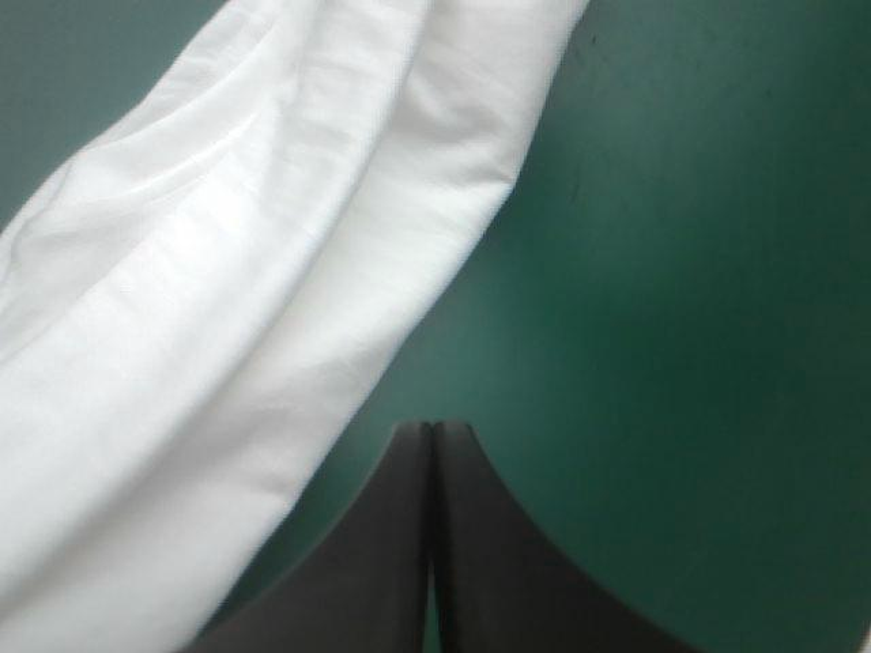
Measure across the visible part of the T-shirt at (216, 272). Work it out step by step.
True span ≈ 14.2 cm
Edges: (62, 165), (375, 383)
Span in pixels = sqrt((375 - 62)^2 + (383 - 165)^2) = 381 px
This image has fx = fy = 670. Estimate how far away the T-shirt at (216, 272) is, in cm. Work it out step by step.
Distance = focal length * true span / span in pixels = 670 * 14.2 / 381 = 25.0 cm
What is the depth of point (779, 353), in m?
0.317
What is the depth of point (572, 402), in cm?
28.6
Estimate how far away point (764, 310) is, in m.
0.320
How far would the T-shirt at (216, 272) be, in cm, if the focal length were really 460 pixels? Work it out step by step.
Distance = focal length * true span / span in pixels = 460 * 14.2 / 381 = 17.1 cm
